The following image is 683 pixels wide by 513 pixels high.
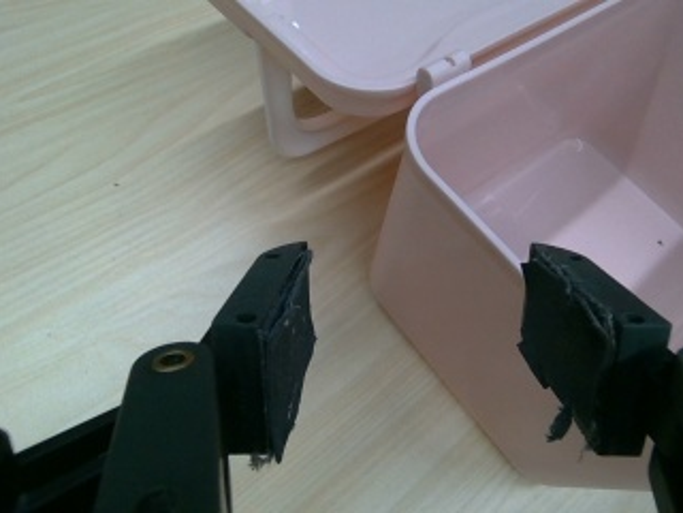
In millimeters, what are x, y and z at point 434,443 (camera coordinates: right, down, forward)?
(47, 94, 229)

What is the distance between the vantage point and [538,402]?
167 mm

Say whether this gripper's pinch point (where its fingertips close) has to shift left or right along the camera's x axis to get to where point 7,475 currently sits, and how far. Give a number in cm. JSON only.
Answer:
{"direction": "left", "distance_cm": 6.0}

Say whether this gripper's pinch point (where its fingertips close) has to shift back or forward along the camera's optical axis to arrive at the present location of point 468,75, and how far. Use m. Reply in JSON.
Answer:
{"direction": "forward", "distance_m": 0.050}

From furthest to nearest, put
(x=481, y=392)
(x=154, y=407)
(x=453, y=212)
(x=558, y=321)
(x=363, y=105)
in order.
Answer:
1. (x=481, y=392)
2. (x=363, y=105)
3. (x=453, y=212)
4. (x=558, y=321)
5. (x=154, y=407)

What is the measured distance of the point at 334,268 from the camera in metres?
0.266

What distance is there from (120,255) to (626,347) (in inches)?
9.83

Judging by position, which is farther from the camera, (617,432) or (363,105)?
(363,105)

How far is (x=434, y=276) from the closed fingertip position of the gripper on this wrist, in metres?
0.070

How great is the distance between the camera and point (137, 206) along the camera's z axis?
27.2 cm

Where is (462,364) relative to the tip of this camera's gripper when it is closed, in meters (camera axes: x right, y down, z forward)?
(0.036, 0.041, 0.093)

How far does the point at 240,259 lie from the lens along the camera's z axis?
0.263 meters

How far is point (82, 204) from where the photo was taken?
0.269 m

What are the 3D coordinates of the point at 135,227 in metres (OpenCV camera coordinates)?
(-0.113, -0.016, 0.266)

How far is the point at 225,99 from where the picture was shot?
31.3 centimetres

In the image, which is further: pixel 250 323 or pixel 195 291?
pixel 195 291

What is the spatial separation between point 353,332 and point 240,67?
0.202 metres

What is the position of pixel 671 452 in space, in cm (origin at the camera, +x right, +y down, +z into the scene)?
(4.9, 2.9, 6.5)

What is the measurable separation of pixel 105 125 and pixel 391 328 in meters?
0.213

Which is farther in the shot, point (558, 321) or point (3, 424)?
point (3, 424)

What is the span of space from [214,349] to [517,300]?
100mm

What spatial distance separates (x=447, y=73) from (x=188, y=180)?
0.177 m

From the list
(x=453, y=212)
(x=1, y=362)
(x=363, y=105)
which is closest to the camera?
(x=453, y=212)

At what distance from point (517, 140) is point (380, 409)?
172 mm

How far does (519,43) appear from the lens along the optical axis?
18.9 cm

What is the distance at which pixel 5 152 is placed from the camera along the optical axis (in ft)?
0.917

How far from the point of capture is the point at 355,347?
0.810ft
